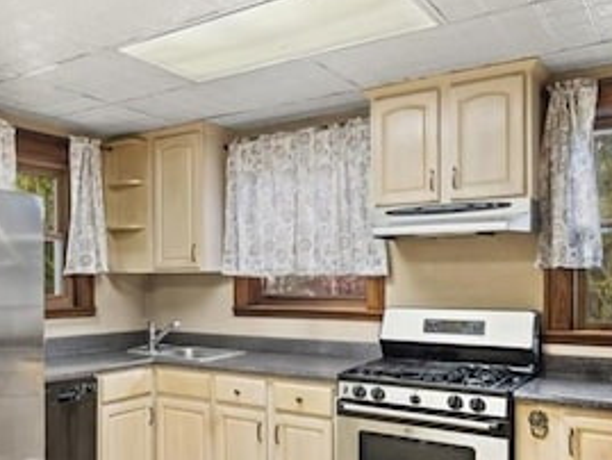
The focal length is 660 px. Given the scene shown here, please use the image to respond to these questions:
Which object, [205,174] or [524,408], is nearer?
[524,408]

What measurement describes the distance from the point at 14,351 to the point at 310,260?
1.85 metres

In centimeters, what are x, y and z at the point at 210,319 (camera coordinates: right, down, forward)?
(-68, 63, 448)

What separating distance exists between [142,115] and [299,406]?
1.95 metres

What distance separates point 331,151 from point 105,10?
1.86 m

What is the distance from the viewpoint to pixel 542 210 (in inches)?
135

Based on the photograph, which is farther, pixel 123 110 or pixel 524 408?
pixel 123 110

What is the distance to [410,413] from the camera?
10.1 ft

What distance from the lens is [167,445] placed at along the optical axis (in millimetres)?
3810

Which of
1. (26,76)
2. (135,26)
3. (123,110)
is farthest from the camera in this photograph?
(123,110)

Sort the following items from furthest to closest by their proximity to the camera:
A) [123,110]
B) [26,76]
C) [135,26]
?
1. [123,110]
2. [26,76]
3. [135,26]

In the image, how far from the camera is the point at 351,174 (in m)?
3.95

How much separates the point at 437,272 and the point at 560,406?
110 centimetres

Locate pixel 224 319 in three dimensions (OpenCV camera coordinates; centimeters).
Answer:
(-57, 62, 443)

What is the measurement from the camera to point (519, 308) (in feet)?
11.7

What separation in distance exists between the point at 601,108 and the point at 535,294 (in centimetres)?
93

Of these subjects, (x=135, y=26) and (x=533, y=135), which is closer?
(x=135, y=26)

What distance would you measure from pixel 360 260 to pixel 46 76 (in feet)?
6.48

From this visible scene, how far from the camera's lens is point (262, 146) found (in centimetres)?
424

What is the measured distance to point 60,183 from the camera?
4.19 m

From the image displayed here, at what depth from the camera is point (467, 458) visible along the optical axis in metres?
2.95

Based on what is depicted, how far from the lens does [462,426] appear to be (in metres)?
2.96

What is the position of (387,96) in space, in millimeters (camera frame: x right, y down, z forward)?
(388, -665, 3561)
